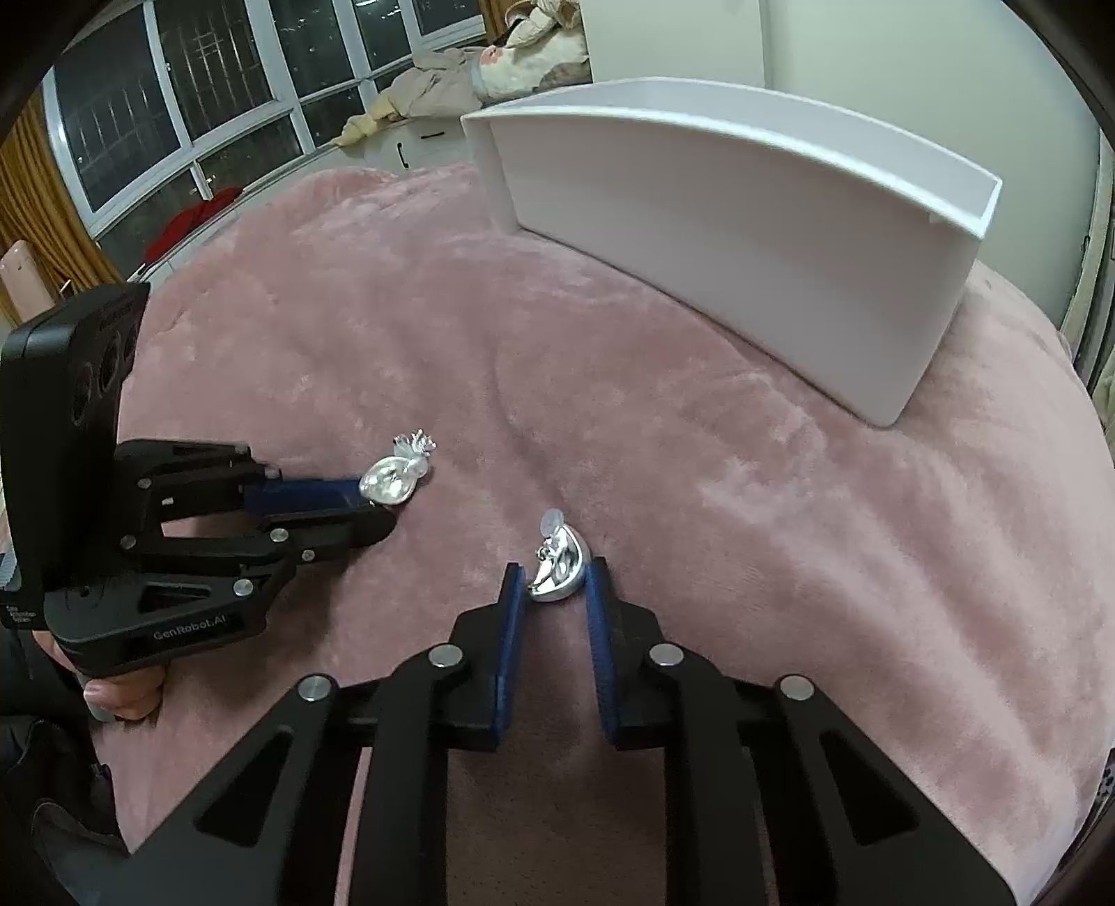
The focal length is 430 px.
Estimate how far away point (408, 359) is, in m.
0.20
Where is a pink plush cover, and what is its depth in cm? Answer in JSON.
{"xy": [780, 520], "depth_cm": 12.0}
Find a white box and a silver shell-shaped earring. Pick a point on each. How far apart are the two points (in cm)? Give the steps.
White box: at (830, 234), depth ≈ 10.3 cm
Silver shell-shaped earring: at (563, 555), depth ≈ 12.7 cm
Offset in the image plane ≈ 13.3 cm
Depth offset = 12.7 - 10.3 = 2.4 cm
Straight-line distance = sqrt(offset in the image plane^2 + depth offset^2) = sqrt(13.3^2 + 2.4^2) = 13.5 cm
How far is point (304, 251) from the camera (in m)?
0.37
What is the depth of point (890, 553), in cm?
10.3
